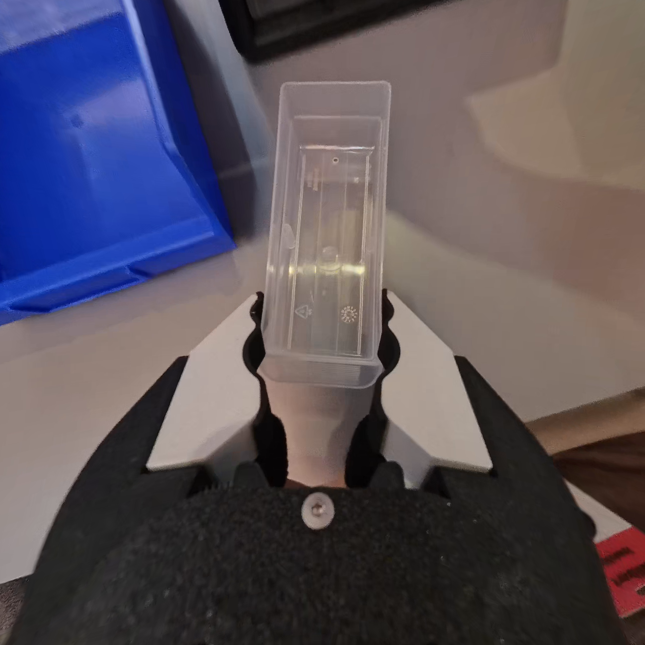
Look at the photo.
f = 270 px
more remote of the spot at (44,308) and the blue bin near (97,157) = the blue bin near (97,157)
the bench near (488,279) depth from viewpoint = 19.7 cm
the spot at (357,60) camera range = 21.1 cm
sensor-to-spot at (135,39) distance = 10.9 cm
the spot at (642,342) z distance from camera = 18.9 cm
the spot at (173,137) depth = 10.8 cm
